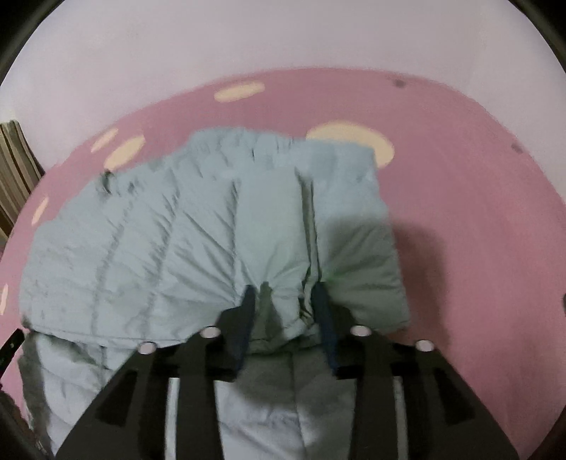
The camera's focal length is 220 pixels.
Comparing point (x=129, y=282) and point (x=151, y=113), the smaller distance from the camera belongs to point (x=129, y=282).
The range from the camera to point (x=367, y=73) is 40.8 centimeters.
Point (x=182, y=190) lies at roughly 17.5 centimeters from the camera.
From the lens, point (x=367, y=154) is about 16.3 centimeters away.
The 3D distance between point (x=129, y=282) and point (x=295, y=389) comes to 13.2 centimeters.
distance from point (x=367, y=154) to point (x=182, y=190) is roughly 16.4 centimeters
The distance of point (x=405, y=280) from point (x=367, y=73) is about 54.0 centimeters.
